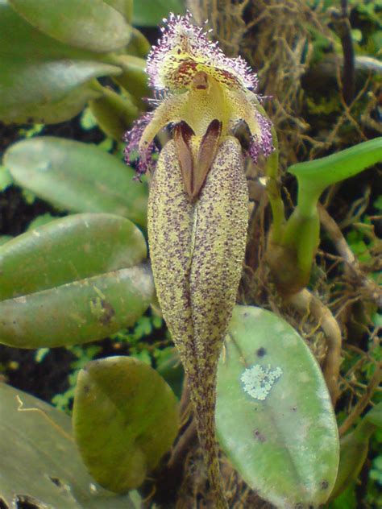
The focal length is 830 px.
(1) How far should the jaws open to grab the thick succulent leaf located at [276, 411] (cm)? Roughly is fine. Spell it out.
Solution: three centimetres
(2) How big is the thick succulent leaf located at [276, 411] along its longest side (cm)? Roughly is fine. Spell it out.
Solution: five centimetres
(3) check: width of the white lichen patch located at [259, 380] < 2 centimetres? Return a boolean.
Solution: true
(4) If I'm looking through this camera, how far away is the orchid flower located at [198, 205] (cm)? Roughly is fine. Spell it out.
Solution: eighteen centimetres
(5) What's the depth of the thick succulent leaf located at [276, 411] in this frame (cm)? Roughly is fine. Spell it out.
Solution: twenty-one centimetres
